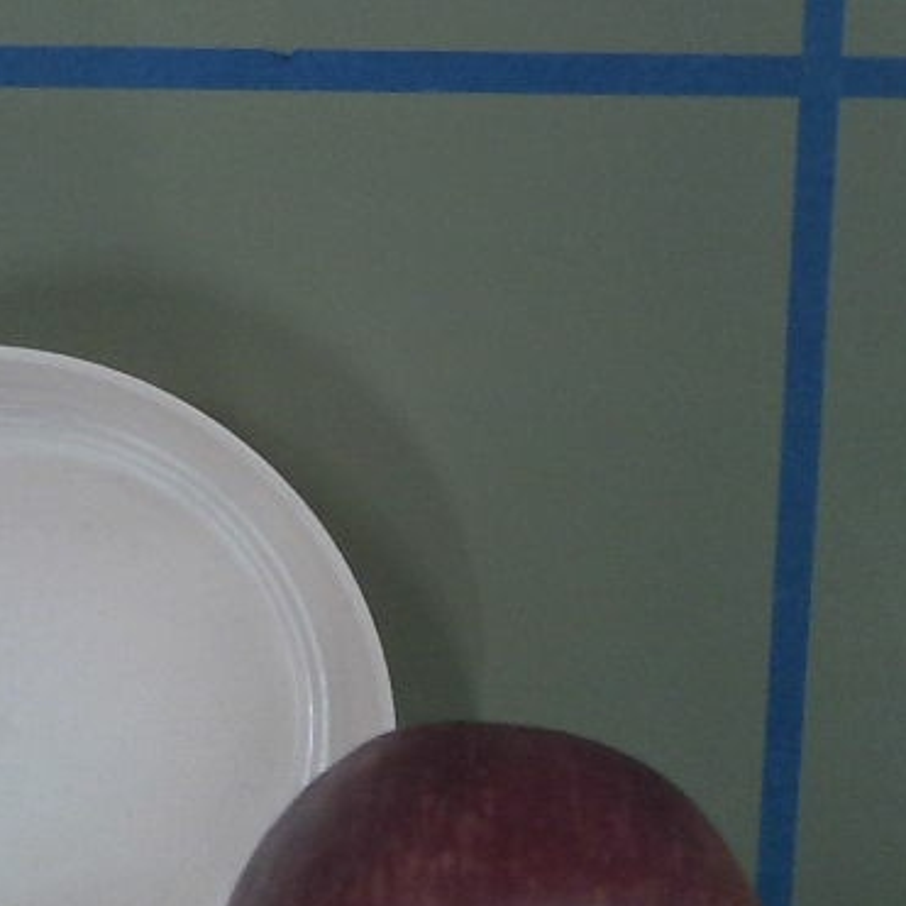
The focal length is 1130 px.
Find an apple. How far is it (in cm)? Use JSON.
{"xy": [455, 846], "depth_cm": 16.8}
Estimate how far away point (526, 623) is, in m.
0.30
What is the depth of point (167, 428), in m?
0.27
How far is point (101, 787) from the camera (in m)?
0.30
